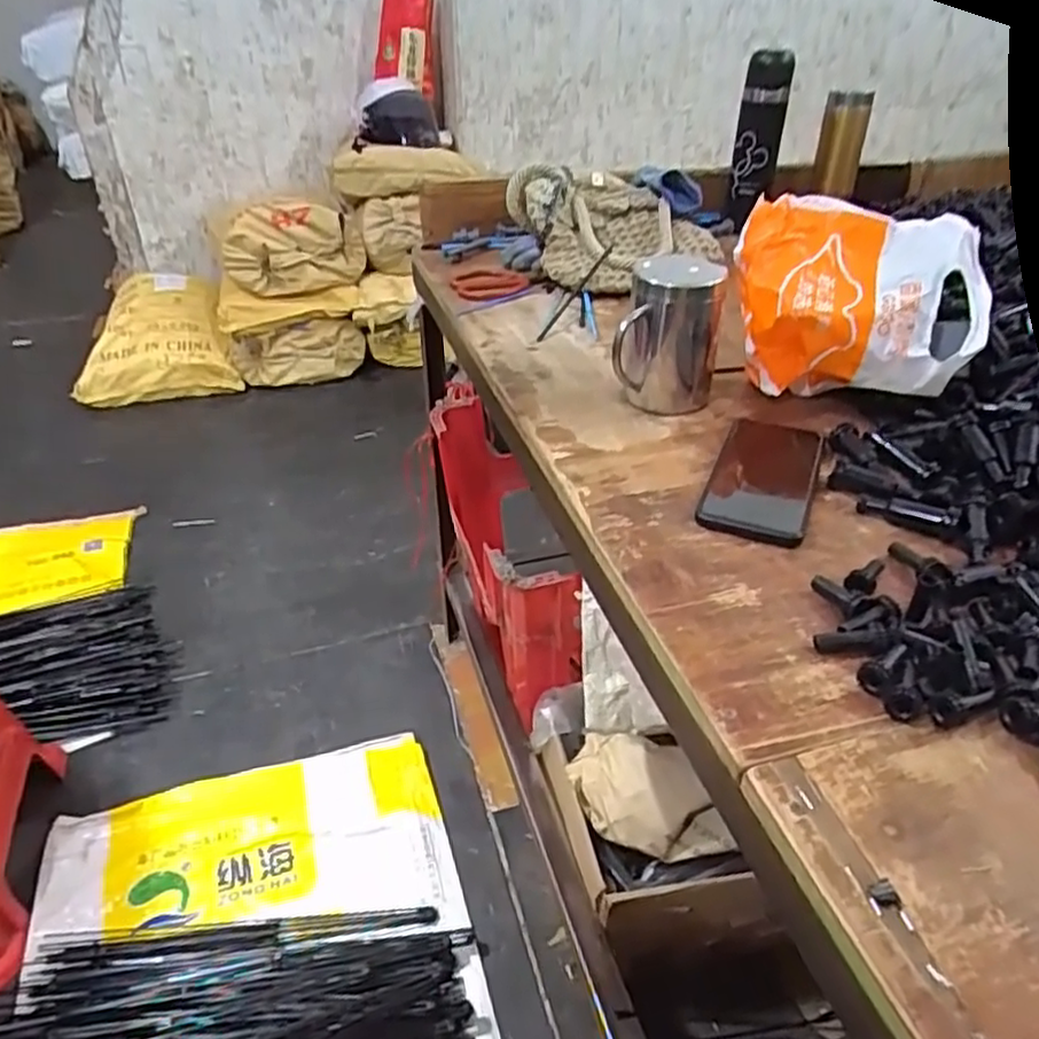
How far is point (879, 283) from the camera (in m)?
0.59
